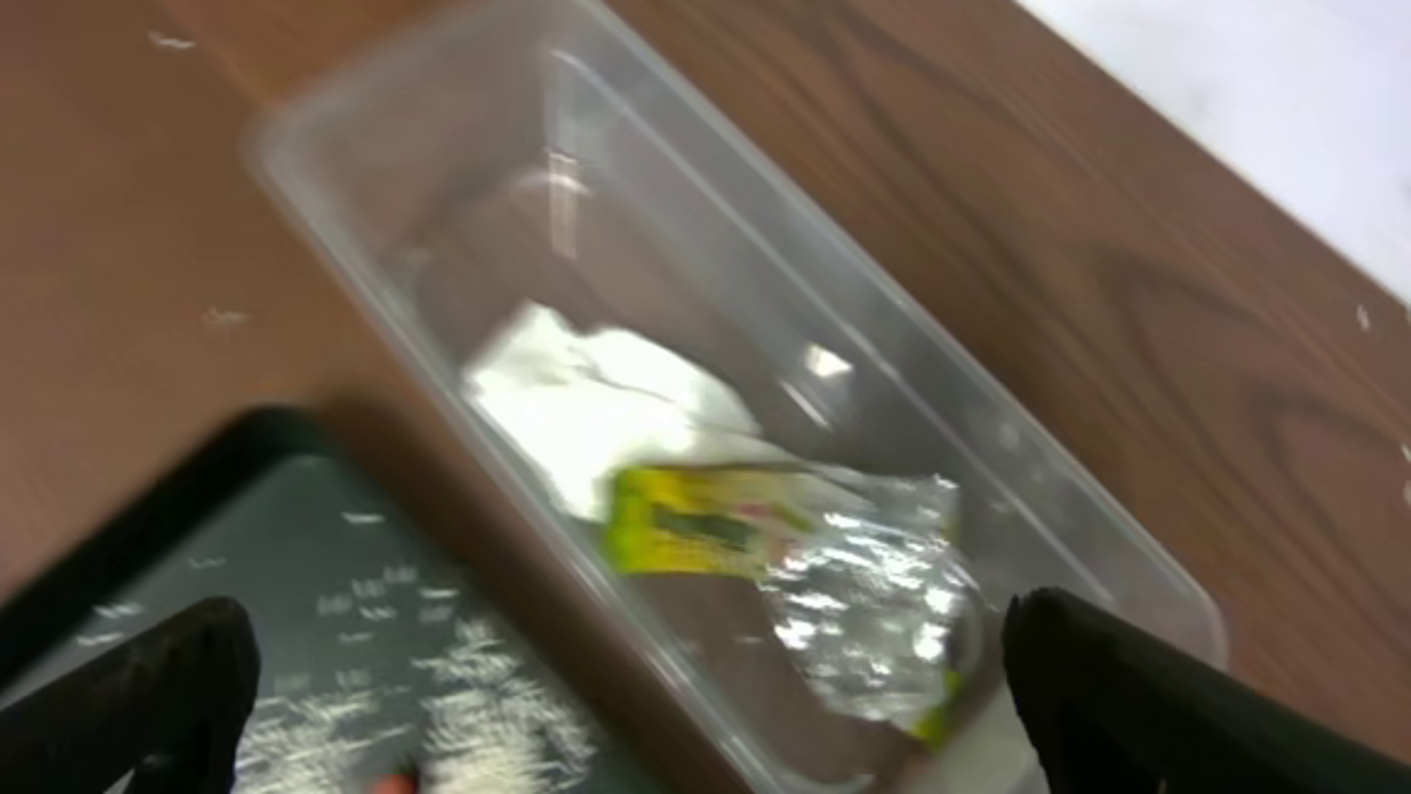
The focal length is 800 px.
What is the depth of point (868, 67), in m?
0.42
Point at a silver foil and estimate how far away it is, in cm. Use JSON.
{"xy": [868, 586], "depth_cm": 30.4}
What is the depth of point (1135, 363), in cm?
36.9
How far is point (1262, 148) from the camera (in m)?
0.40
